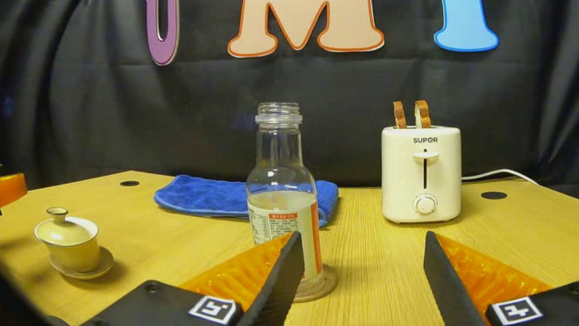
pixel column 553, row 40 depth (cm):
39
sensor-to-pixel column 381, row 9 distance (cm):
52
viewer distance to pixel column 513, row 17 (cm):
42
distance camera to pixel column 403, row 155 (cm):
38
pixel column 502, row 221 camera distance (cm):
33
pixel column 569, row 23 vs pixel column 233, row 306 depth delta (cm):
26
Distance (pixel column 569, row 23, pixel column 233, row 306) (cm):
87
